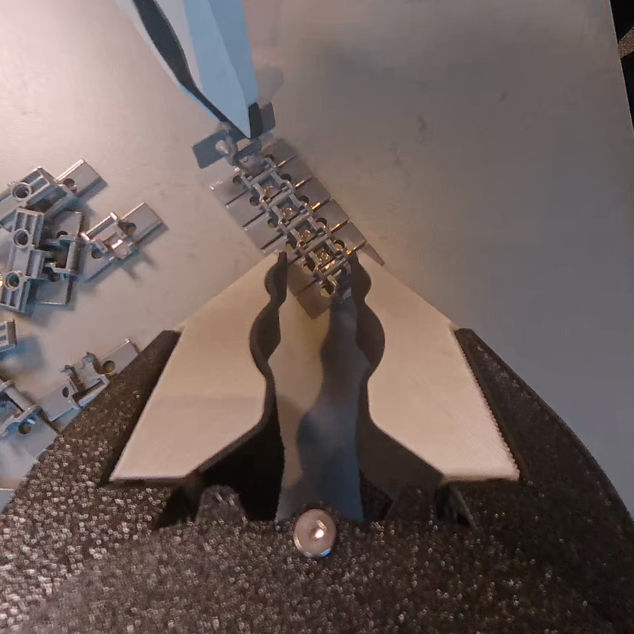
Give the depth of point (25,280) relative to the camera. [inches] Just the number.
5.6
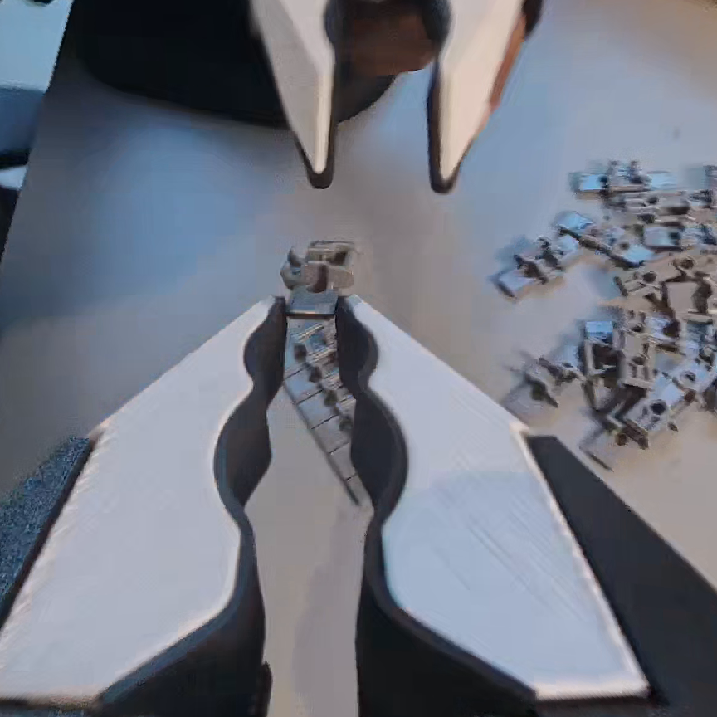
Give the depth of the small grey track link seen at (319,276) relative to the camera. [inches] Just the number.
6.0
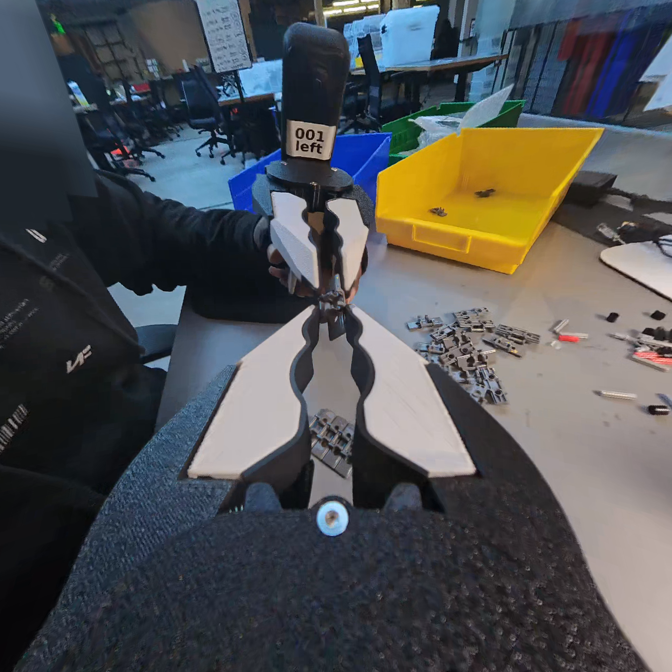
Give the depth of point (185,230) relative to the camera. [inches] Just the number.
14.1
